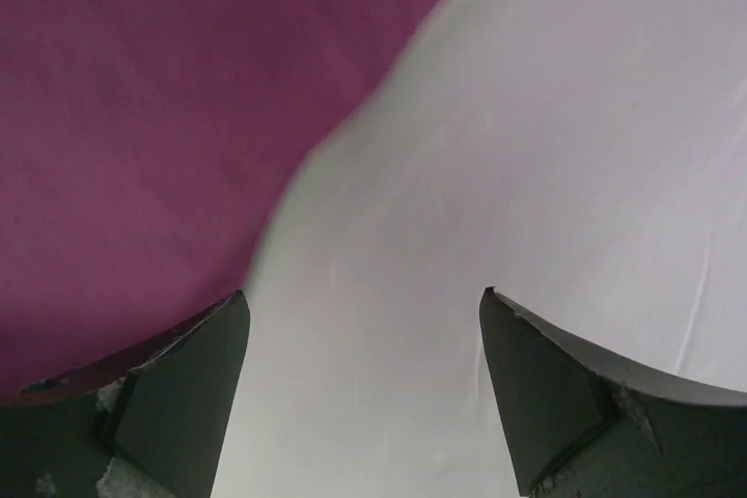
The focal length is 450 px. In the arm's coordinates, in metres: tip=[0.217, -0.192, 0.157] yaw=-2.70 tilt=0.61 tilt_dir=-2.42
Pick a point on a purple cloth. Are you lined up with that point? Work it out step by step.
Purple cloth: at (133, 114)
Where the gripper would land, going straight down: (211, 127)
Gap right in the image ≈ -0.034 m
Gap up in the image ≈ 0.016 m
Image right, in the arm's axes = (cos(yaw), sin(yaw)) = (cos(-2.70), sin(-2.70)) = (-0.904, -0.427)
Image up, in the arm's axes = (-sin(yaw), cos(yaw)) = (0.427, -0.904)
Move = gap right · image right + gap up · image up = -0.034 · (-0.904, -0.427) + 0.016 · (0.427, -0.904) = (0.038, 0.000) m
New position = tip + move = (0.217, -0.192) + (0.038, 0.000) = (0.255, -0.192) m
Length of the move = √(0.038² + 0.000²) = 0.038 m
Lined up (within 0.02 m)? 0.038 ≥ 0.02, so no
